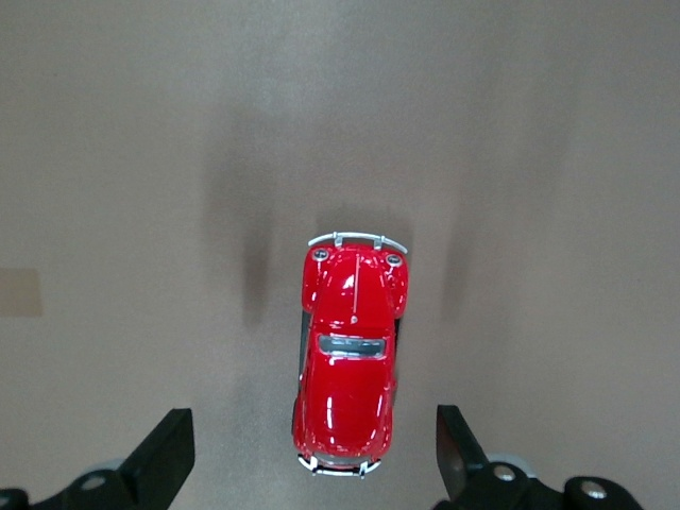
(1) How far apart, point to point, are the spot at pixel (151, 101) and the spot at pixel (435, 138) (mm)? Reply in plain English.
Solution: The direct distance between the spot at pixel (151, 101) and the spot at pixel (435, 138) works out to 126 millimetres.
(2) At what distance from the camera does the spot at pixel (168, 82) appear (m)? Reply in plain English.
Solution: The spot at pixel (168, 82) lies at roughly 0.177 metres from the camera.
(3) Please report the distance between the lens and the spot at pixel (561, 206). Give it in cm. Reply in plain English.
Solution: The spot at pixel (561, 206) lies at roughly 18.9 centimetres from the camera.
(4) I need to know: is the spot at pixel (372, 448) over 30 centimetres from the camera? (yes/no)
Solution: No.
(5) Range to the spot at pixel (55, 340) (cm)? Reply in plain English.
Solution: In this image, the depth of the spot at pixel (55, 340) is roughly 19.6 centimetres.
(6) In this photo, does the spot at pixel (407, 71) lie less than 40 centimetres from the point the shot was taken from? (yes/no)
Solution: Yes.
